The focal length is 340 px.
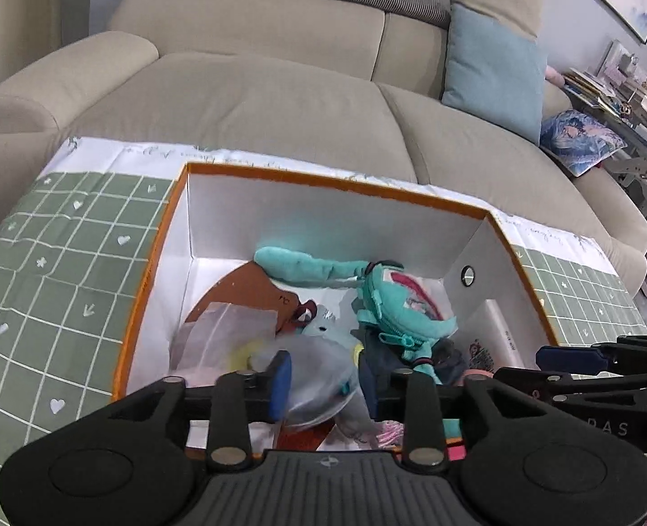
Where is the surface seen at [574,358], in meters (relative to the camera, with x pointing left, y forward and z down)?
(-0.158, 0.163, 0.058)

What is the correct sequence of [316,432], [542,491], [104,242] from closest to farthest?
1. [542,491]
2. [316,432]
3. [104,242]

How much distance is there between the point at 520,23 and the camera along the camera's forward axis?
888 mm

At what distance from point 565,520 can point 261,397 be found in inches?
3.23

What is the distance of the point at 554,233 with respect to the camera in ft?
1.89

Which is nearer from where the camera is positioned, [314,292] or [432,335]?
[432,335]

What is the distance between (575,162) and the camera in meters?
0.88

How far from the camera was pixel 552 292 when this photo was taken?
435 mm

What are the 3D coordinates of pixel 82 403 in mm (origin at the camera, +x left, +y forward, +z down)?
(190, 197, 107)

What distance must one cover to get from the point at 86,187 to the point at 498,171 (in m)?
0.79

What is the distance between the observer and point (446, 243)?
329 mm

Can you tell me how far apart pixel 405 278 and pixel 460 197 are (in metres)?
0.31

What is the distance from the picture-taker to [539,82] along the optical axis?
35.80 inches

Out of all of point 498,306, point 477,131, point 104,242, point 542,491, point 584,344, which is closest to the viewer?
point 542,491

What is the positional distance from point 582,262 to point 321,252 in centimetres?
56.2

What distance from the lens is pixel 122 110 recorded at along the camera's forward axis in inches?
20.67

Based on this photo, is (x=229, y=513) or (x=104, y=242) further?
(x=104, y=242)

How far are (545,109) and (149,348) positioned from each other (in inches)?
56.97

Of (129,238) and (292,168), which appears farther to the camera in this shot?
(292,168)

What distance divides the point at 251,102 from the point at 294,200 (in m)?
0.45

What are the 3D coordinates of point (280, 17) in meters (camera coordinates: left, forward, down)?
(0.138, 0.850, -0.773)

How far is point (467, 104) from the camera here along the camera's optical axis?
2.968 ft

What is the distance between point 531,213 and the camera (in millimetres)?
605
